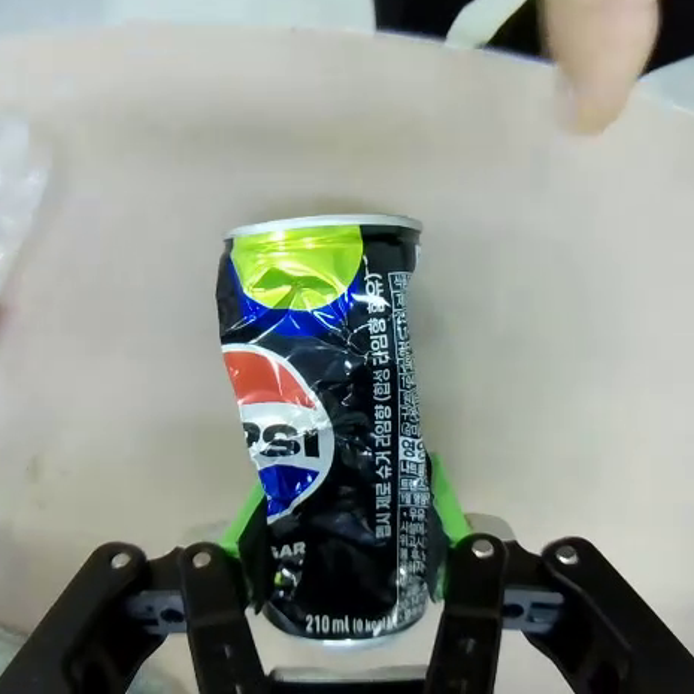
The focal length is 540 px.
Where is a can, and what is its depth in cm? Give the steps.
Location: (312, 287)
Edge pixels: (244, 431), (420, 424)
Span in pixels = √((420 - 244)² + (431 - 424)²) = 176 px
Physical span ≈ 4.2 cm
Depth = focal length · physical span / span in pixels = 540 · 4.2 / 176 = 12.9 cm
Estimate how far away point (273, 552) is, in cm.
12.5
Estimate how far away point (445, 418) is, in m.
0.180
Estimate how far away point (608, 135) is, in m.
0.158
